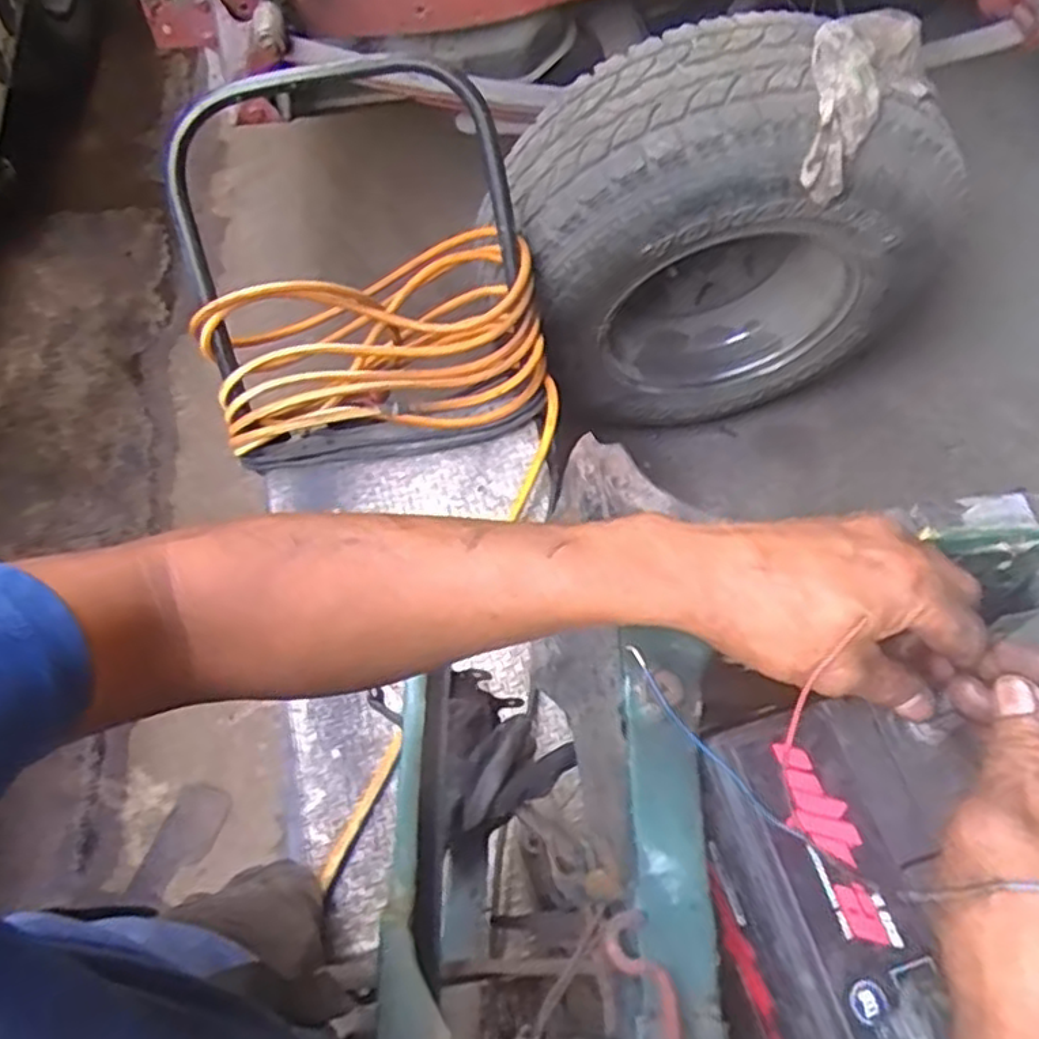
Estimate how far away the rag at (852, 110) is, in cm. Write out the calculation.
Endpoints: (842, 17), (826, 206)
Actual size ≈ 24.5 cm
Size in the image = √((842 - 826)² + (206 - 17)²) = 190 px
Focal length ≈ 810 px
Depth = focal length × actual size / size in the image = 810 × 24.5 / 190 = 104.4 cm
